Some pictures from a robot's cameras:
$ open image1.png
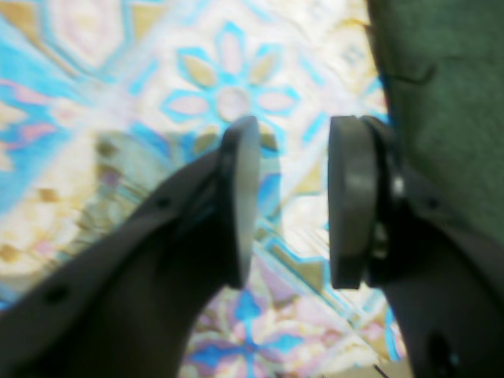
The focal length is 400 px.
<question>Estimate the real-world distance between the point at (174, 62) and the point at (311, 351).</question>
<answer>That's roughly 6.6 in.</answer>
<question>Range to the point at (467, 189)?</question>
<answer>Its depth is about 7.7 in.</answer>
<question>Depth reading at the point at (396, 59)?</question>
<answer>Somewhere near 7.3 in.</answer>
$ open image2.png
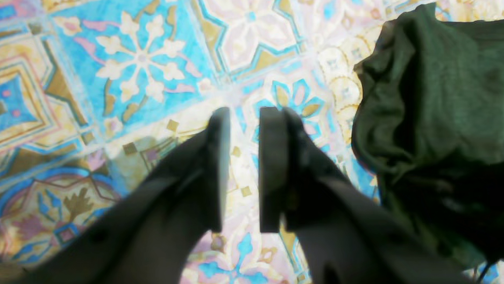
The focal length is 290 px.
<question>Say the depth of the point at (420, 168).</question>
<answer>Its depth is about 10.8 in.</answer>
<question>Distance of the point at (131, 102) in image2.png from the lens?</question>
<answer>8.1 in from the camera.</answer>
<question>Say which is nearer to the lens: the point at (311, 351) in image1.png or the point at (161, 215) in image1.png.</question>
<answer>The point at (161, 215) in image1.png is nearer.</answer>
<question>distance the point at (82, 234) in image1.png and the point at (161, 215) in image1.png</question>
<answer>The distance is about 5.2 in.</answer>
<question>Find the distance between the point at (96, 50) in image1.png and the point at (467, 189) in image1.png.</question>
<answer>Close to 7.5 in.</answer>
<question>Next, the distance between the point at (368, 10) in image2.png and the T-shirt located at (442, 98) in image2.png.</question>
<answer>Around 4.3 in, point to point.</answer>
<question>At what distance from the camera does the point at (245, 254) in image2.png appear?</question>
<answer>It's 9.2 in away.</answer>
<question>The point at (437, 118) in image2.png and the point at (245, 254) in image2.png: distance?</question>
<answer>Close to 8.4 in.</answer>
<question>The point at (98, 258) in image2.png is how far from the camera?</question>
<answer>The camera is 2.2 in from the point at (98, 258) in image2.png.</answer>
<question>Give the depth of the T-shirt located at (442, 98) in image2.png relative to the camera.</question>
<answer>I'd say 10.8 in.</answer>
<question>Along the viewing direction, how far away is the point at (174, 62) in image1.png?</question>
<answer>Roughly 7.4 in.</answer>
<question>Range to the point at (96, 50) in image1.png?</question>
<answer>It's about 7.3 in away.</answer>
